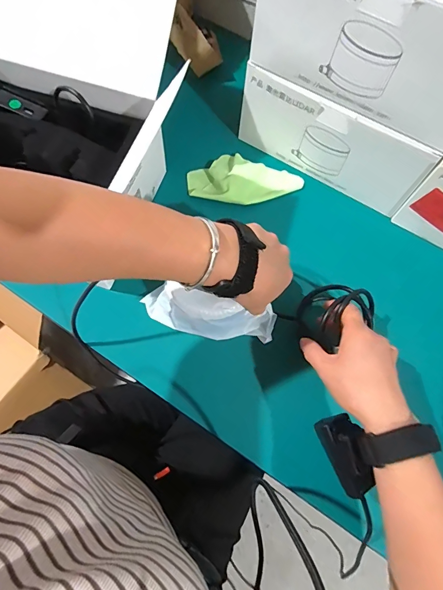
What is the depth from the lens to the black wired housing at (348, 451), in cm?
33.6
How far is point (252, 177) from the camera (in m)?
0.512
